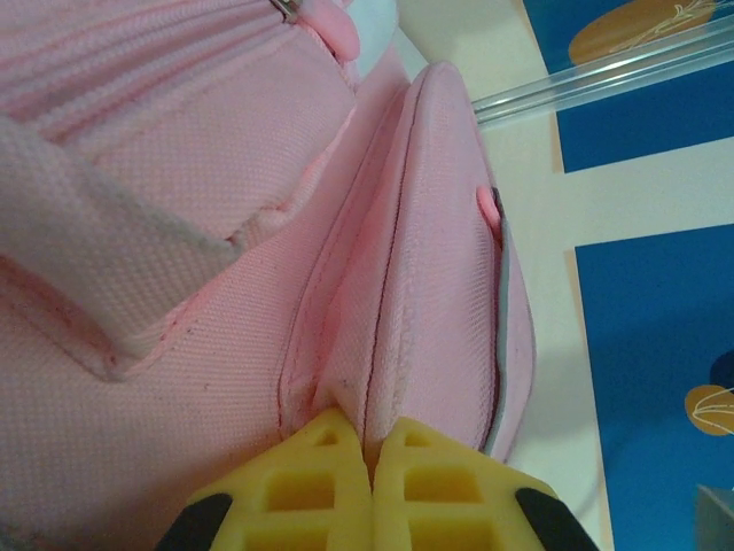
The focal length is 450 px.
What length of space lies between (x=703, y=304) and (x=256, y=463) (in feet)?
2.21

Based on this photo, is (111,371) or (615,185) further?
(615,185)

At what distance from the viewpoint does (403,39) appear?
50.6 cm

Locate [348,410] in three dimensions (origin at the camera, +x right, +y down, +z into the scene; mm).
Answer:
(-4, 26, 87)

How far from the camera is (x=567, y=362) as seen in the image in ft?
2.11

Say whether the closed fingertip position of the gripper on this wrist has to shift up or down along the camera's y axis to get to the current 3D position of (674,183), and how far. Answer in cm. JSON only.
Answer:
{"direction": "up", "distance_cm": 15.7}

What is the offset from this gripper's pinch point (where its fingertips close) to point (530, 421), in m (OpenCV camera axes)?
(0.238, 0.182, 0.568)

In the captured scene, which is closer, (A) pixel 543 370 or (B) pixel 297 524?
(B) pixel 297 524

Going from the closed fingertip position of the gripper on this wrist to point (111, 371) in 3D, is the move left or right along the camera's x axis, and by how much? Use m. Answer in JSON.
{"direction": "left", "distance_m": 0.042}

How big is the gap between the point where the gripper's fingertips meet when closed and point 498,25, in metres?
0.57

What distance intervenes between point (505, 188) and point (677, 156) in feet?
0.74

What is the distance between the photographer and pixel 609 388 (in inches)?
24.27

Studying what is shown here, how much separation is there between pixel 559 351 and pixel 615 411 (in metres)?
0.10

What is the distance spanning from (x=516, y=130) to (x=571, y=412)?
43.0 centimetres

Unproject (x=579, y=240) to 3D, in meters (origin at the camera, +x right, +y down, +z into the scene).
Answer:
(0.306, -0.049, 0.647)

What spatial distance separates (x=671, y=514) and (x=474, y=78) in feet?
2.10

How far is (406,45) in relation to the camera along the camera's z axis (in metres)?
0.52

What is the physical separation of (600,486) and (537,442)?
0.311ft

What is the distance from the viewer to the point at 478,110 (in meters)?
0.71

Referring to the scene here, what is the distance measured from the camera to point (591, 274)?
0.64m

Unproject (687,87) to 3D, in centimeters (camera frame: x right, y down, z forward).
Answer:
(42.8, -25.0, 59.7)

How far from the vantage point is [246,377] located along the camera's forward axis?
0.09 meters

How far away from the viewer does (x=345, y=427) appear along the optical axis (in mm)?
86

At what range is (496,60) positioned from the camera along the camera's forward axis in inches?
23.69

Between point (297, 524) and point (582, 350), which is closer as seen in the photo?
point (297, 524)
